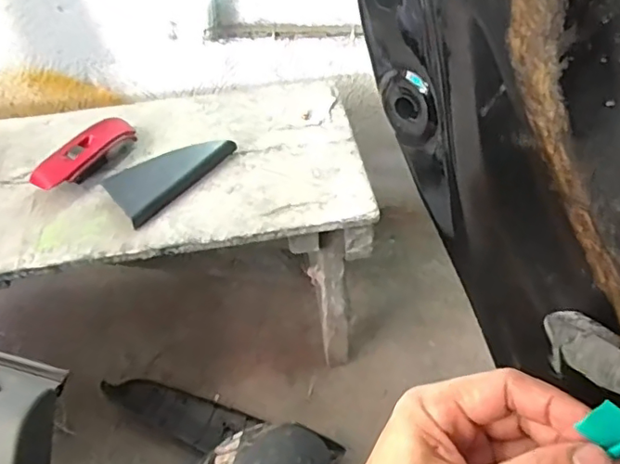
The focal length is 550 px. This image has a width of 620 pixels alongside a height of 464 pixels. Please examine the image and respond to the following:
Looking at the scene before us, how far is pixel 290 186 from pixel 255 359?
0.407 meters

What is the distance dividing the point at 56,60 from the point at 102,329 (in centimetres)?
50.2

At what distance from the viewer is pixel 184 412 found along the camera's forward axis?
0.961 m

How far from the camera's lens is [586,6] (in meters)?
0.180

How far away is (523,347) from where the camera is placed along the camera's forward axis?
0.964ft

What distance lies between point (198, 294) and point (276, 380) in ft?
0.780

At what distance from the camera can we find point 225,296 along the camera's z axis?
109.7 cm

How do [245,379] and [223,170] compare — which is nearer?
[223,170]

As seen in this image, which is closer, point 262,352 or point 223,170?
point 223,170

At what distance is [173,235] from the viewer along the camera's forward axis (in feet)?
2.322

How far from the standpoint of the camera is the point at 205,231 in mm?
706

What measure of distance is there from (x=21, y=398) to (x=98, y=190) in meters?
0.294

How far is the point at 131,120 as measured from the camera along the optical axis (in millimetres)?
855

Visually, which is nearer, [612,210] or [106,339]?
[612,210]

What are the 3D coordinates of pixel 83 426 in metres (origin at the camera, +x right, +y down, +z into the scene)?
(-0.387, 0.331, 0.944)

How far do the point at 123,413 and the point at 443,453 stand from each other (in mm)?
843

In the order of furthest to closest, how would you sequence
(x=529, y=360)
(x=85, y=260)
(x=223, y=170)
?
(x=223, y=170), (x=85, y=260), (x=529, y=360)

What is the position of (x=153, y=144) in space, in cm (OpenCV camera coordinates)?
(-23.1, -12.9, 81.7)

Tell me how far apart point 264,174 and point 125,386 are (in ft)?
1.616

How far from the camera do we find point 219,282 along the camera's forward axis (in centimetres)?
109.9

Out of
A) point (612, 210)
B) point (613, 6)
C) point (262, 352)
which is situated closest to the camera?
point (613, 6)

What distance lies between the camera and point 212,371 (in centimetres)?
102.3

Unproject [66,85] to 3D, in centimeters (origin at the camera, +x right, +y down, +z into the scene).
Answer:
(-43.6, -26.2, 99.1)
